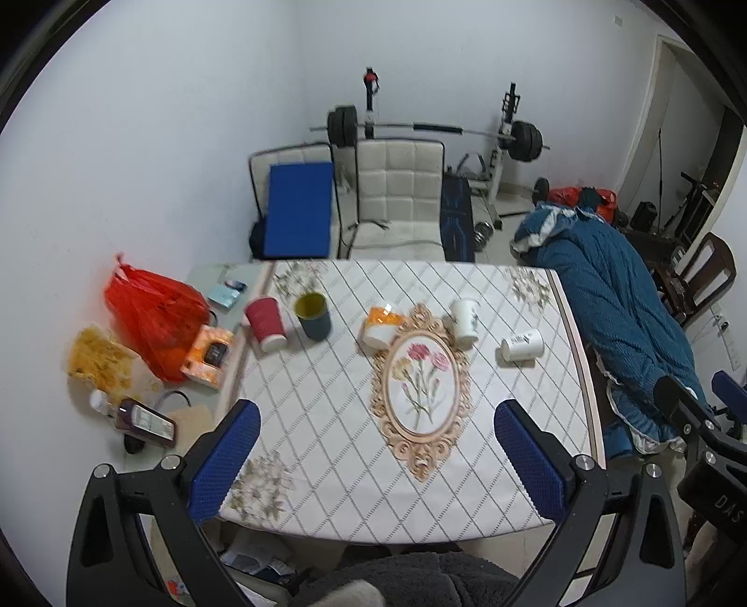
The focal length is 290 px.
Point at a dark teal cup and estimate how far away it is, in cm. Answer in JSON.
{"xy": [312, 313], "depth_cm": 62.8}
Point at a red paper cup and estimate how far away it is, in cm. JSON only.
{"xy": [263, 313], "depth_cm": 62.4}
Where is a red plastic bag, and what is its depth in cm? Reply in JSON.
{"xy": [162, 314], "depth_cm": 54.2}
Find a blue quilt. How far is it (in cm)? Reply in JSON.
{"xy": [600, 247], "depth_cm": 133.5}
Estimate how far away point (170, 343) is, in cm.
55.7
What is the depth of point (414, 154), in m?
1.139
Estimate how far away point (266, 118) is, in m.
1.183
